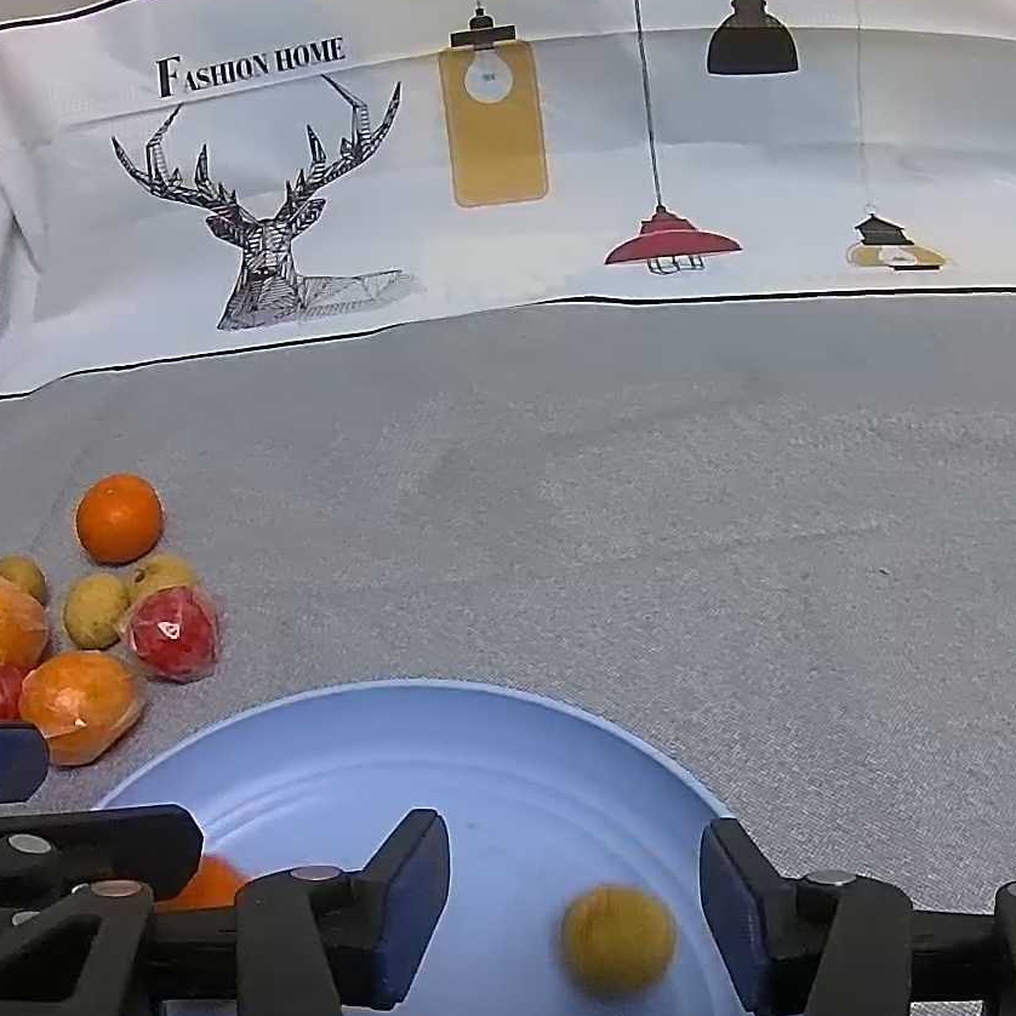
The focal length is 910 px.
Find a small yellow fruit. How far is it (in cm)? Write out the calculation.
Location: (621, 940)
Edges: (561, 940), (675, 940)
Size in pixels = 675 − 561 = 114 px
Physical size ≈ 2.6 cm
Depth = focal length × physical size ÷ size in pixels = 910 × 2.6 ÷ 114 = 20.8 cm
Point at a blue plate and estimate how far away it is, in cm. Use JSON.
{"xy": [554, 803], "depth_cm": 23.9}
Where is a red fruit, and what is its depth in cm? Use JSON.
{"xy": [170, 627], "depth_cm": 28.3}
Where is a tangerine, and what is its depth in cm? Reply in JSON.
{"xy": [115, 518], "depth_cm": 33.1}
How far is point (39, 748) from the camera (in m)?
0.18
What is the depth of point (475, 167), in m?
0.53
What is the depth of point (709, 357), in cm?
41.8
